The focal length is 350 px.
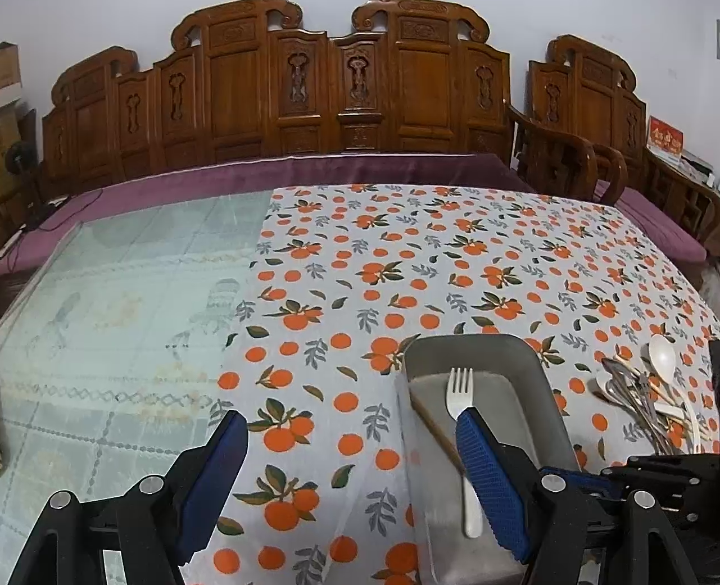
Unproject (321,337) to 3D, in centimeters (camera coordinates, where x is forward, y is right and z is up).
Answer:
(36.0, -4.0, -4.7)

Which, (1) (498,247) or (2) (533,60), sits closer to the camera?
(1) (498,247)

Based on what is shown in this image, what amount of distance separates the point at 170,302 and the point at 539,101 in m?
1.484

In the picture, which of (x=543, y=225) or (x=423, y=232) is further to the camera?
(x=543, y=225)

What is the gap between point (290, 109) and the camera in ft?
3.756

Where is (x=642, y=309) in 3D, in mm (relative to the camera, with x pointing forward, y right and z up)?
(407, 442, -13)

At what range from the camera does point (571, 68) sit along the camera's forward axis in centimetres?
104.9

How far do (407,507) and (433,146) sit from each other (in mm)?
1255

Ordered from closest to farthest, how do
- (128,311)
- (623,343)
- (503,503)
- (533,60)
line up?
(503,503) → (623,343) → (128,311) → (533,60)

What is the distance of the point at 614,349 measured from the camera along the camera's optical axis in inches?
13.64

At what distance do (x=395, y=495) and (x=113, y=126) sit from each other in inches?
64.63

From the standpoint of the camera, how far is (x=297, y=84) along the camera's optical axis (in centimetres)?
110.6

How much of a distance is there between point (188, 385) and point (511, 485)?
1.061ft

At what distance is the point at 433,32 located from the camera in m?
1.024

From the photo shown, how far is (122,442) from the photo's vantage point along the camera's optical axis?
10.03 inches

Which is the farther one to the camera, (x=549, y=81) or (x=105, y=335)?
(x=549, y=81)

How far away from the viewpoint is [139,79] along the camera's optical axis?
3.322 ft

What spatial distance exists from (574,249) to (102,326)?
2.475 ft

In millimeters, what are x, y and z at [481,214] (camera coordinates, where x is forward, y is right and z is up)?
(596, 221, 146)

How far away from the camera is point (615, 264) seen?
1.638 feet

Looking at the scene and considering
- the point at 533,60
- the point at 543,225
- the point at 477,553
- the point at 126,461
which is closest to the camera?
the point at 477,553

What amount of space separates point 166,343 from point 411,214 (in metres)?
0.429

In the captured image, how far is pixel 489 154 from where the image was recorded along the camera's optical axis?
47.70 inches
